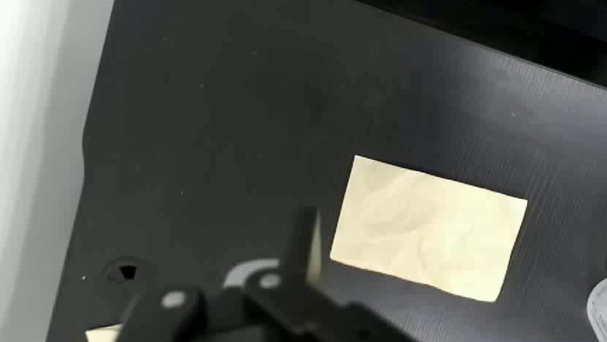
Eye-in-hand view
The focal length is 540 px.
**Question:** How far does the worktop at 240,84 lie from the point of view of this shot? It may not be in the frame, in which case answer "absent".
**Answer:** 20.5 in

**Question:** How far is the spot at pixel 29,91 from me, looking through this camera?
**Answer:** 20.6 in

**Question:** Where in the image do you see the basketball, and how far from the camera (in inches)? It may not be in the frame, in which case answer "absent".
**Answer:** absent

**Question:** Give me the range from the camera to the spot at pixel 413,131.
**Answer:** 19.5 in

